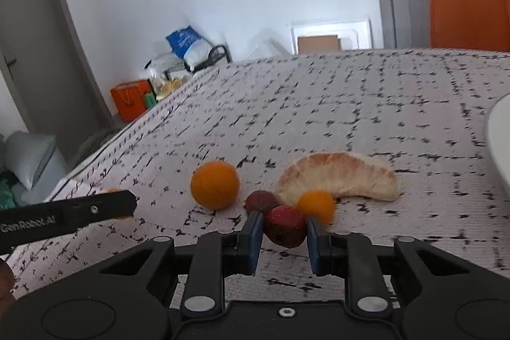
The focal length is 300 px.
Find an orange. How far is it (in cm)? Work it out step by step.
Location: (213, 181)
Endpoints: (214, 160), (214, 209)
Apparent size = 209 - 160 = 49 px
Actual size ≈ 3.6 cm
Depth = focal length * actual size / apparent size = 300 * 3.6 / 49 = 22.0 cm
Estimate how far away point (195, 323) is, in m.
0.05
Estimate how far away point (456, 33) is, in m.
0.52
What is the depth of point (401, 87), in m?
0.31
